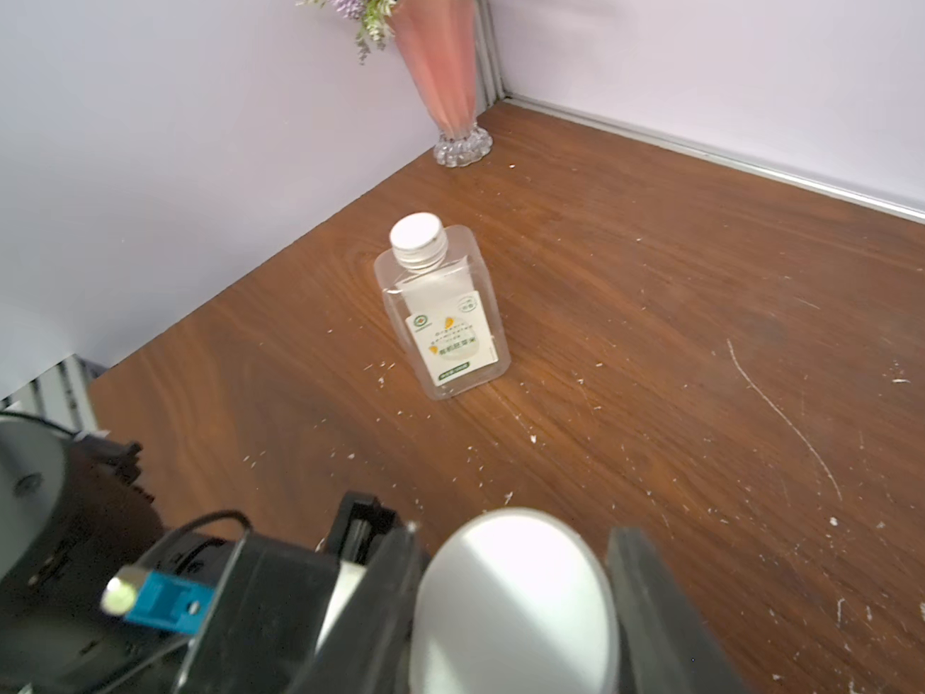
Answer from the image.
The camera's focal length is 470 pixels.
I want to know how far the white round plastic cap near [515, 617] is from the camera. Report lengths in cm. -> Roughly 7.8 centimeters.
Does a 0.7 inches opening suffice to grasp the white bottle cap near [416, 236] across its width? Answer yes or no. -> No.
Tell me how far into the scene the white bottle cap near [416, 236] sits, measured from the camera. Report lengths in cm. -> Roughly 34.7 centimeters.
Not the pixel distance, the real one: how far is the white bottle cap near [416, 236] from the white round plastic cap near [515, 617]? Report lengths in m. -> Roughly 0.288 meters.
